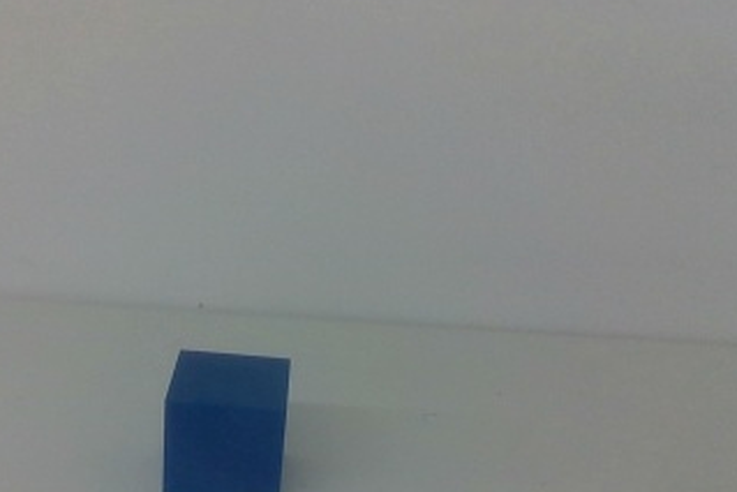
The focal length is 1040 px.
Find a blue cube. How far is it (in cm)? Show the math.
Location: (227, 428)
Endpoints: (165, 426), (285, 435)
Size in the image = sqrt((285 - 165)^2 + (435 - 426)^2) = 120 px
True size: about 5.1 cm
Depth = focal length * true size / size in the image = 1040 * 5.1 / 120 = 44.2 cm
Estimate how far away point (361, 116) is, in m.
0.59
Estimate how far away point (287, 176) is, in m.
0.61
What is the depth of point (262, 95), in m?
0.58
